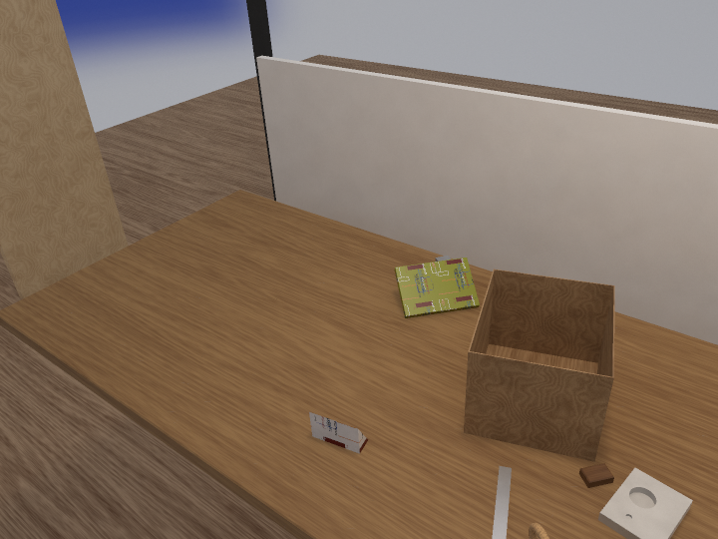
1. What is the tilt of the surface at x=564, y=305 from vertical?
0°
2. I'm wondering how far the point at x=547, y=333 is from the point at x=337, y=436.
37 cm
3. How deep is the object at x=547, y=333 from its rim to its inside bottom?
15 cm
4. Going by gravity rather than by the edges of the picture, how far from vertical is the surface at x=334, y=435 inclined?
0°
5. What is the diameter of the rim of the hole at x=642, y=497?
3 cm
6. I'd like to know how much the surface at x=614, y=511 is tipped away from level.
0°
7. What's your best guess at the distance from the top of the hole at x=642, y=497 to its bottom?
1 cm
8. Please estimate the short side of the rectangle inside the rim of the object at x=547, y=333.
17 cm
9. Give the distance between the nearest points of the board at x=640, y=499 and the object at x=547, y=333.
4 cm
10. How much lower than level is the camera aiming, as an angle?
33°
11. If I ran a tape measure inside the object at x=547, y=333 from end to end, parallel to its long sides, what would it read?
20 cm
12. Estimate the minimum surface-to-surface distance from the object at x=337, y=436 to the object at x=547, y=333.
13 cm
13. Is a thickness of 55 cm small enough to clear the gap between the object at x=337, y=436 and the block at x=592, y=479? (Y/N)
N
